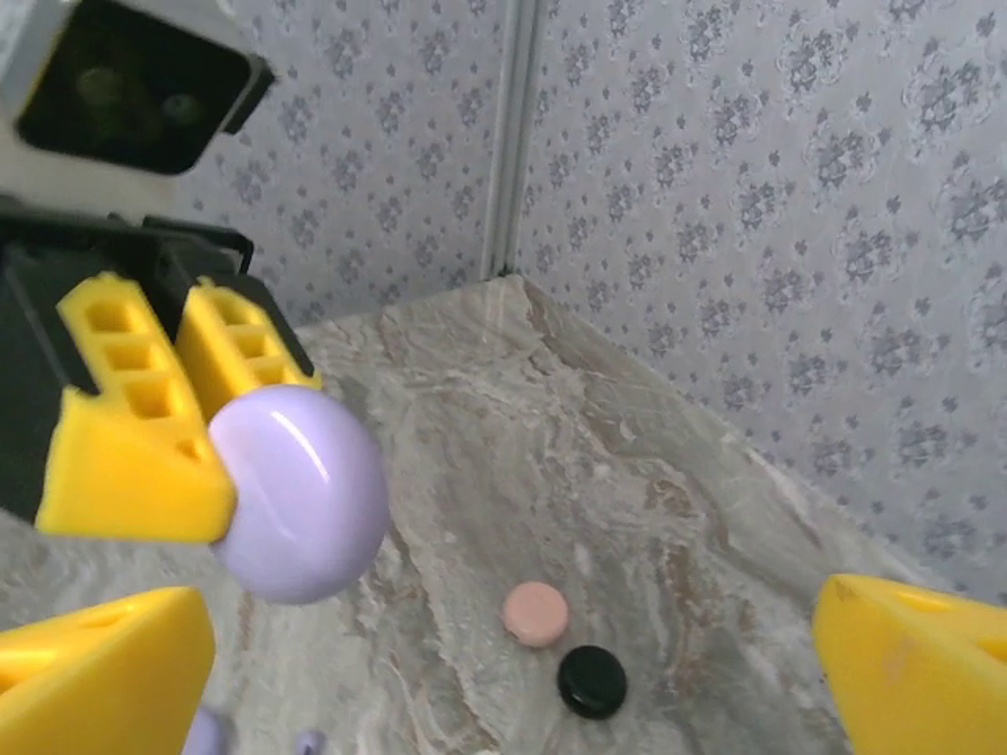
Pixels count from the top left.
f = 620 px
**Along the camera's left-right direction, which way would the pink disc near (537, 614) have to move to get farther from the pale lavender earbud near (309, 526): right or left?**
right

**Which side should I shove the pale lavender earbud near (309, 526) from, right or left, so it slides out of the frame across the more distant side edge?**
left

